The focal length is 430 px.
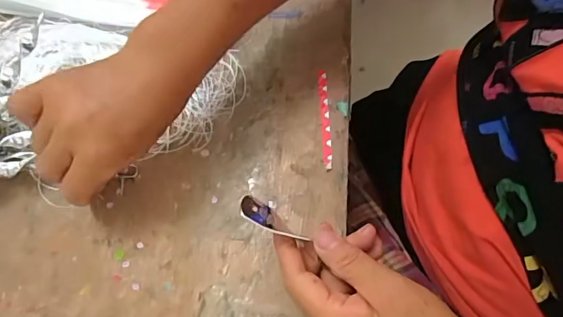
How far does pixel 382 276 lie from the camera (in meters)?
0.26

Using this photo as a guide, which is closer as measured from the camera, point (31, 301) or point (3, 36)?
point (31, 301)

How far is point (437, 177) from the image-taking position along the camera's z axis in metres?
0.36

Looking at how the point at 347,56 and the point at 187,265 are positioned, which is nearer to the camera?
the point at 187,265

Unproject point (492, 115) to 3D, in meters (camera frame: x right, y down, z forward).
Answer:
(0.166, -0.034, 0.343)

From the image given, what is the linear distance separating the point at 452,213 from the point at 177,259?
8.73 inches

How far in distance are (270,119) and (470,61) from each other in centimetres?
19.1

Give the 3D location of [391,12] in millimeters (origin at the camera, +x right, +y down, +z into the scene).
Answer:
(361, -477, 1441)

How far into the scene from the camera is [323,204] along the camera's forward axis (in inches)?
13.06

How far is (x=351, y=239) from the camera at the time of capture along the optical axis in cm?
29.7

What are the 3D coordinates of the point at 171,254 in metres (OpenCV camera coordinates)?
(-0.084, 0.074, 0.324)

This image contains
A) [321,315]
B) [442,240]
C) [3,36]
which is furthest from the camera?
[3,36]

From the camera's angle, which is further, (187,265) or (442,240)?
(442,240)

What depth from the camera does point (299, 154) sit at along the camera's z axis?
350 mm

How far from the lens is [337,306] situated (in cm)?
25.2

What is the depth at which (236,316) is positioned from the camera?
12.01 inches

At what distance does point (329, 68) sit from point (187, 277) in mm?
213

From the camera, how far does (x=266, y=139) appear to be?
356mm

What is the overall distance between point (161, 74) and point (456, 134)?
0.24 meters

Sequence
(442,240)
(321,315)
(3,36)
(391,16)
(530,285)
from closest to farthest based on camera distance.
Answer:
(321,315)
(530,285)
(442,240)
(3,36)
(391,16)

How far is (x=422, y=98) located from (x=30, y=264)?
15.59 inches

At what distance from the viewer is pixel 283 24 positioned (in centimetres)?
39.8

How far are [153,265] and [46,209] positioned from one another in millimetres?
104
